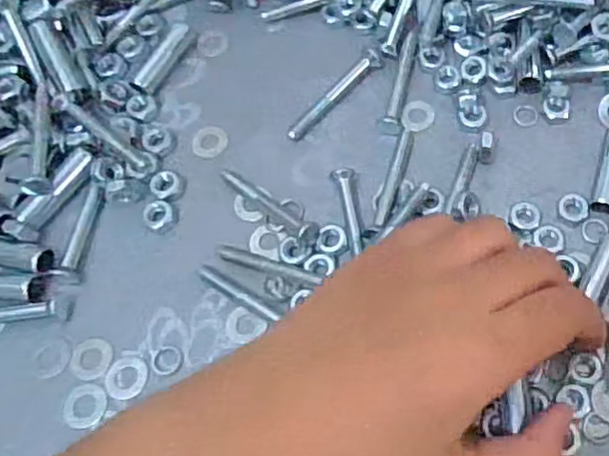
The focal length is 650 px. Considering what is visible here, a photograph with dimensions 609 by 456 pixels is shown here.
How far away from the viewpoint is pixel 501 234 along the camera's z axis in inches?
8.76

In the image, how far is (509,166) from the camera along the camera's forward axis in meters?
0.275

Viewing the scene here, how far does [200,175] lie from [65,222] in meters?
0.058

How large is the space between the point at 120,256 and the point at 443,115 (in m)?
0.152

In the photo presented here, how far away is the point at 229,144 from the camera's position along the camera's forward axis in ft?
1.033

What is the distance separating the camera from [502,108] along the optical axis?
288 millimetres

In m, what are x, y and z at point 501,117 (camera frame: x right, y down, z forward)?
(0.092, -0.052, 0.286)

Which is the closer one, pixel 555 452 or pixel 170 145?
pixel 555 452

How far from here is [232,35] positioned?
1.119ft

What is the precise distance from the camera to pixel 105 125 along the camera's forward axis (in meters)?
0.324

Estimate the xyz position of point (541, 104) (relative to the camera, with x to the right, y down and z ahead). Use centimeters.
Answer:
(11.0, -5.8, 28.2)

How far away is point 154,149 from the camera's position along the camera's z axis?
1.043 feet

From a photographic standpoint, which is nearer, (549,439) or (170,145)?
(549,439)

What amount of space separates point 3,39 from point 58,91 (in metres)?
0.035

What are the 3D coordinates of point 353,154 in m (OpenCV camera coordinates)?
(0.025, -0.034, 0.300)

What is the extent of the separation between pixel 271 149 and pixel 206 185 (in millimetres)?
32

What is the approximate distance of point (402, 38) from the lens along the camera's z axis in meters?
0.309

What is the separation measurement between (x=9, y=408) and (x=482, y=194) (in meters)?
0.202

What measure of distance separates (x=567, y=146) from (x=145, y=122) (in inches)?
7.67

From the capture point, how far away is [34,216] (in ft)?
1.029
